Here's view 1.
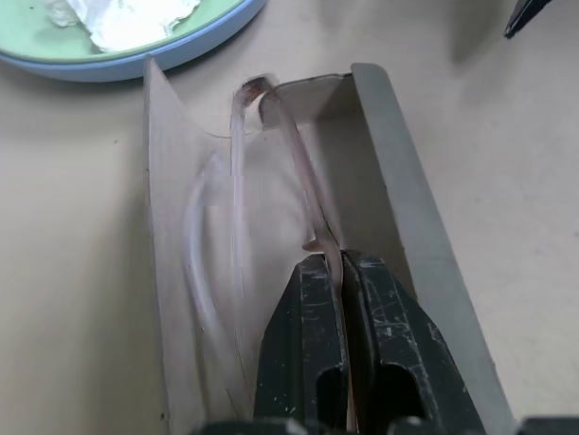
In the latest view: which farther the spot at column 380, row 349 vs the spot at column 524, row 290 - The spot at column 524, row 290.
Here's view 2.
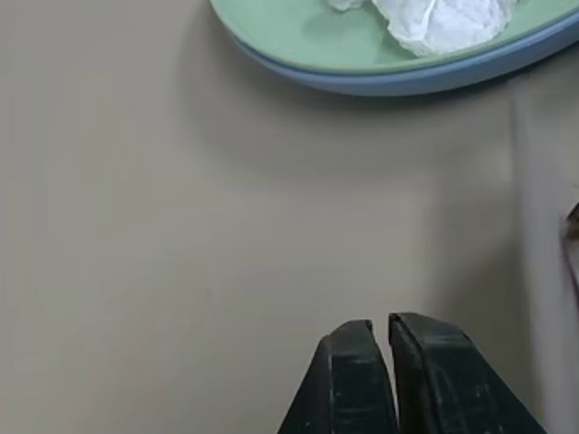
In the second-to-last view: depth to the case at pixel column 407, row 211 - 12.0cm.
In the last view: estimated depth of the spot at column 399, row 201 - 20.2cm.
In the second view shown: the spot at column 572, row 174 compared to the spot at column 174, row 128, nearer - The spot at column 572, row 174.
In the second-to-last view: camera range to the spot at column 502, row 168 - 15.9cm.
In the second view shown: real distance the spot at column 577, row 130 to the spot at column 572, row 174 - 1.5cm.
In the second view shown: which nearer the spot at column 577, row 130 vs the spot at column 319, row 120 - The spot at column 577, row 130.
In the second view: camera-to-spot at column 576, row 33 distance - 18.9cm.
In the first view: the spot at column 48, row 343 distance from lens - 14.1cm.
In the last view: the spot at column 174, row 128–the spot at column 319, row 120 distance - 6.5cm.
